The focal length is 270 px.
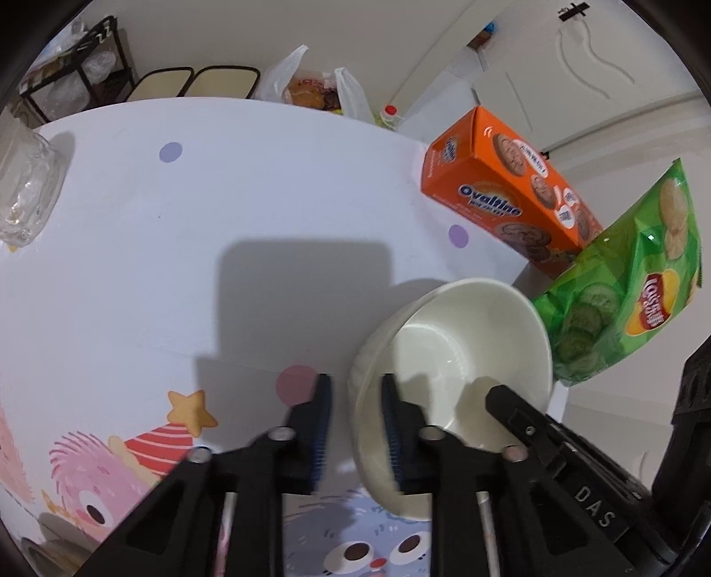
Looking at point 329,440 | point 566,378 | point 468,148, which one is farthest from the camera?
point 566,378

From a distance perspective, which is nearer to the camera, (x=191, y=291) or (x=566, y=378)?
(x=191, y=291)

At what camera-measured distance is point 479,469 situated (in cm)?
6.5

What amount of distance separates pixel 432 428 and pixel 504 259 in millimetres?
155

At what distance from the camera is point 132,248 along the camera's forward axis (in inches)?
4.27

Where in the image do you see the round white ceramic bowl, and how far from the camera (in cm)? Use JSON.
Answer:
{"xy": [453, 355], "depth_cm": 16.4}

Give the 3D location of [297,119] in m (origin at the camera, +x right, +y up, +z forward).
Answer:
(-0.037, 0.119, 0.136)

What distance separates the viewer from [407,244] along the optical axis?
0.516 ft

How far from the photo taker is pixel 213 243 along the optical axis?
124 millimetres

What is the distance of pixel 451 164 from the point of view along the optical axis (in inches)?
5.06

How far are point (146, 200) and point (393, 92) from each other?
81.5 cm

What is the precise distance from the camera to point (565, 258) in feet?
0.52

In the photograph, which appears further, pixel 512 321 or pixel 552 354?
pixel 552 354

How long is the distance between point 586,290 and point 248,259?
191 millimetres

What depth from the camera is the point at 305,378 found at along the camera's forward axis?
13.9cm

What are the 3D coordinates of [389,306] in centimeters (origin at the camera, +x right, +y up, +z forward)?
(1.8, 0.3, 15.3)

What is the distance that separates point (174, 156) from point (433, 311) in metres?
0.18

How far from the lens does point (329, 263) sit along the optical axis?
143 millimetres
